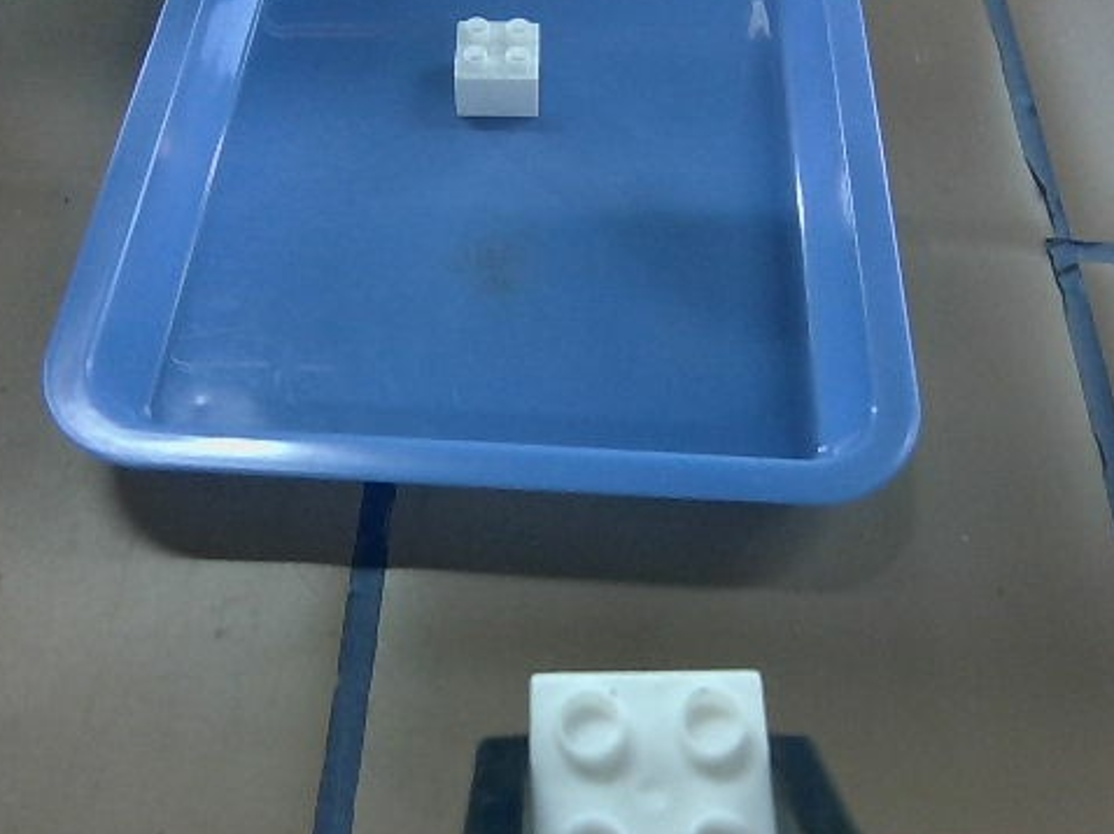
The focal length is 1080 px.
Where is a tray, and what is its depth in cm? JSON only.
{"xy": [469, 455], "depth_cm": 31.3}
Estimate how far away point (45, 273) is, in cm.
37.9
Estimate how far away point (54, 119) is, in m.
0.417
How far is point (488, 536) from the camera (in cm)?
33.2
